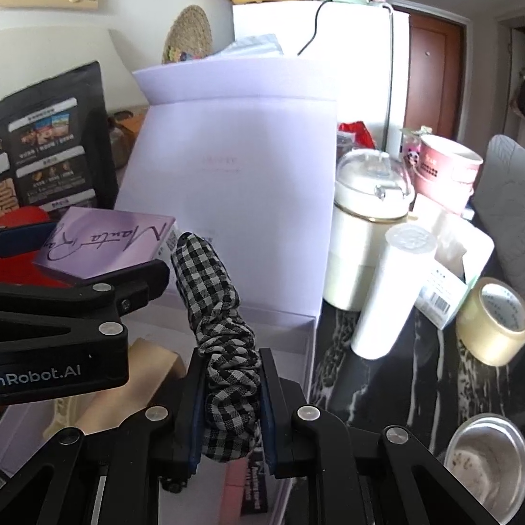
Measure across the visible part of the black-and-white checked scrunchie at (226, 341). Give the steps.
Actual size ≈ 2.1 cm
Edges: (197, 348), (254, 339)
Size in the image = √((254 - 197)² + (348 - 339)²) = 58 px
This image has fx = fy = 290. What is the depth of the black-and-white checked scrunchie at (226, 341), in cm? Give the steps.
Depth = focal length · actual size / size in the image = 290 · 2.1 / 58 = 10.5 cm
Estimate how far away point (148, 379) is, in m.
0.218
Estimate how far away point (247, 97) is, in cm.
27.7
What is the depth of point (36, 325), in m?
0.070
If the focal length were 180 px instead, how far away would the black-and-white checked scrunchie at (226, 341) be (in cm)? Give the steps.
Depth = focal length · actual size / size in the image = 180 · 2.1 / 58 = 6.5 cm
